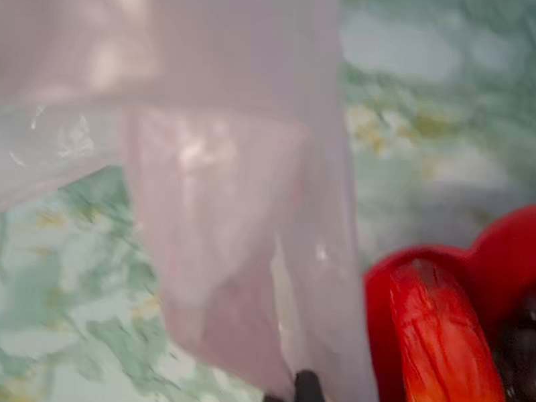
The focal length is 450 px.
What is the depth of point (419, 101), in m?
0.292
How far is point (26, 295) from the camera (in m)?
0.336
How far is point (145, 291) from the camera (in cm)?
31.3
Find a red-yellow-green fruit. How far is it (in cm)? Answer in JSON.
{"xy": [449, 372], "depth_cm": 20.4}
